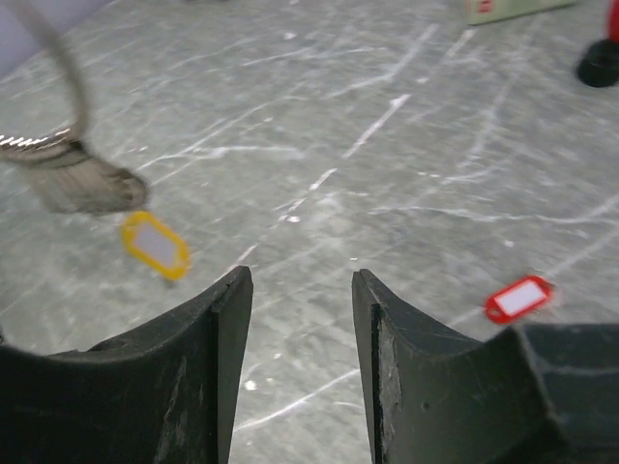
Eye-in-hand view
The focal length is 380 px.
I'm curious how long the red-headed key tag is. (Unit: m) 0.050 m.
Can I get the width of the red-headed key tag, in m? 0.023 m.
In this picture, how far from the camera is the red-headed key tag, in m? 0.271 m.
